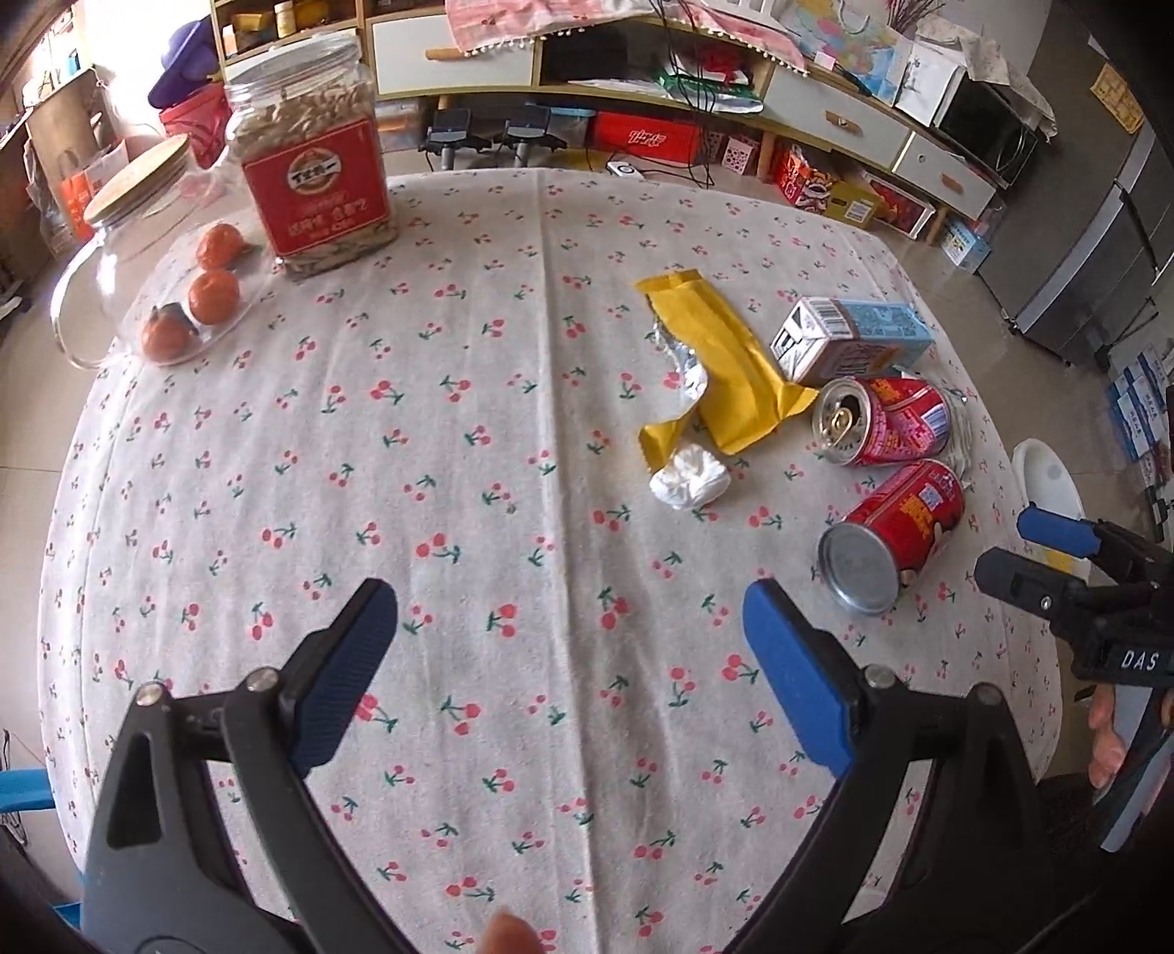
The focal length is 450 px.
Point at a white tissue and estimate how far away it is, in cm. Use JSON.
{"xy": [695, 478], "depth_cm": 18.8}
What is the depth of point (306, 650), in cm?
7.5
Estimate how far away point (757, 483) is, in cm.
21.6
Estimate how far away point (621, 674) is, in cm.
16.7
